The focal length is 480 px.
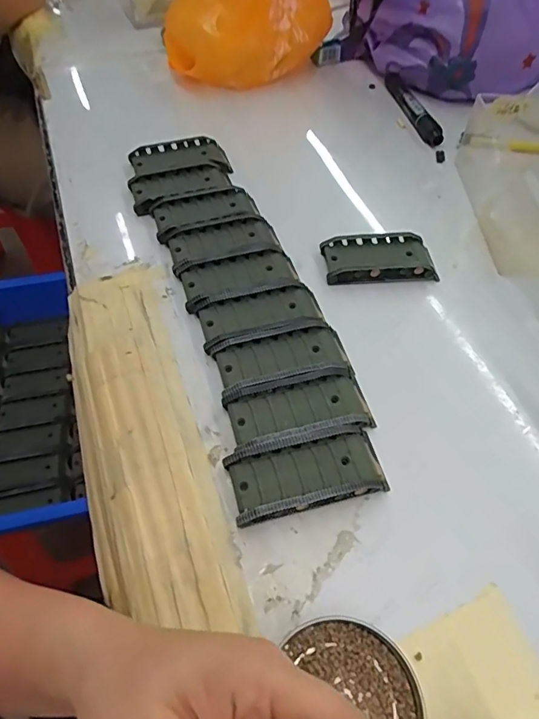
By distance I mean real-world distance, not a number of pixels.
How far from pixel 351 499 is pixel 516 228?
28.5cm

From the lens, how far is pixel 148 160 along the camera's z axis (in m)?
0.489

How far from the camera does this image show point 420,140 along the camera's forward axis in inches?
21.54

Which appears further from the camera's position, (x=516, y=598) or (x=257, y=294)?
(x=257, y=294)

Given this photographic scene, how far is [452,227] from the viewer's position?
18.29 inches

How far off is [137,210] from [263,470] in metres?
0.281

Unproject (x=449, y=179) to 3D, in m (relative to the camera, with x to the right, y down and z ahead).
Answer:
(0.188, -0.188, 0.504)

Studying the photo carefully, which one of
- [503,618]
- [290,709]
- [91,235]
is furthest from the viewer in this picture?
[91,235]

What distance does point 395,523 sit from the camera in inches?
11.75

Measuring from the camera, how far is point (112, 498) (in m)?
0.298

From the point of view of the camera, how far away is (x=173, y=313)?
387mm

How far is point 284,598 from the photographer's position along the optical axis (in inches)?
10.69

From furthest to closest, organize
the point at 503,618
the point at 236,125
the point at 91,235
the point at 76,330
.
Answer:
the point at 236,125 > the point at 91,235 > the point at 76,330 > the point at 503,618

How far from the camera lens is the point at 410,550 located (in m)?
0.289

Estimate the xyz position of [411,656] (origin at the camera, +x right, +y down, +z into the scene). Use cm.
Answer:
(7.5, 15.8, 25.7)

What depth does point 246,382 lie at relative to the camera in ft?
1.092

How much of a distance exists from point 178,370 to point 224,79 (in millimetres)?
406

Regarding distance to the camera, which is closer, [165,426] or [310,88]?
[165,426]

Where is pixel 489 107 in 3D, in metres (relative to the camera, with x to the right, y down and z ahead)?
(0.216, -0.249, 0.477)

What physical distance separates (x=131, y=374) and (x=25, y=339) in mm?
455

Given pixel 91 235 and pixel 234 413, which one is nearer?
pixel 234 413

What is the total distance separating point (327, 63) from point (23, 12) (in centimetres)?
45.7

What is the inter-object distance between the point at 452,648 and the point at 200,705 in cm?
15.4
